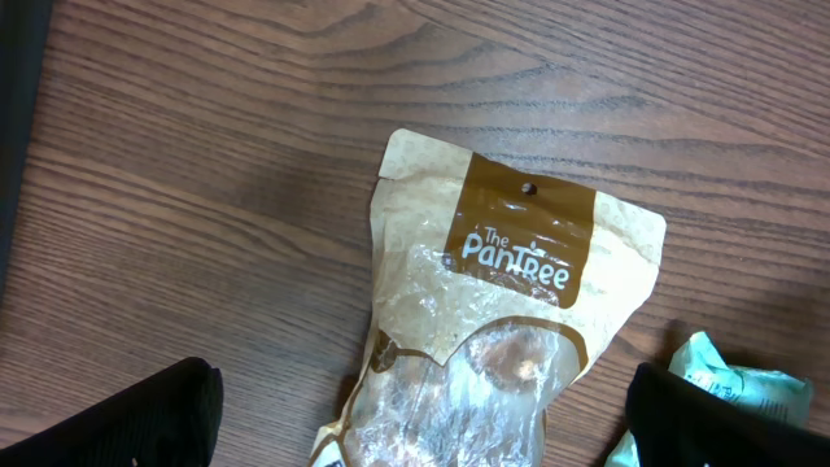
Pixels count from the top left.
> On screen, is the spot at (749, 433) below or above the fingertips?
The spot at (749, 433) appears below the fingertips in the photo.
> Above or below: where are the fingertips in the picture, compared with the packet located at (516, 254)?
The fingertips appear below the packet located at (516, 254) in the picture.
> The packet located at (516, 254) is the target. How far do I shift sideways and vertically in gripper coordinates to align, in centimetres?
Move the gripper 4.9 centimetres to the right and 2.7 centimetres down.
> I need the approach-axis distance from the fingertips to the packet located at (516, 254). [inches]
4.3 inches more.
